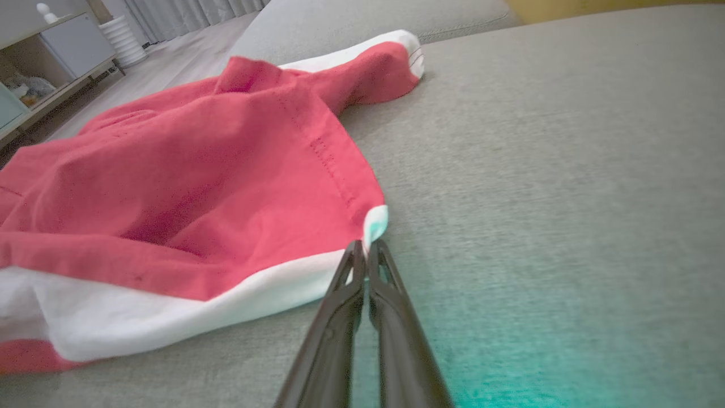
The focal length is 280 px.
[request] For my depth test, please say which of point (651,379) and point (86,111) is the farther object.
[reply] point (86,111)
[request] Checking: how far is point (205,284) from point (162,127)? I need it in mm.
[reply] 80
[request] how far away is point (73,315) from the camera in this shot
I need it in mm.
[reply] 109
[request] Which is closer to the camera if you compare point (205,55) and point (205,284)?
[reply] point (205,284)
[request] Report the depth value at point (162,127). I need it in mm.
[reply] 130
[request] Give the depth of point (541,303) relative to the camera. I need it in mm.
[reply] 93
[request] Please determine how far apart point (541,303) and point (205,55) are. I need it in mm.
[reply] 2728
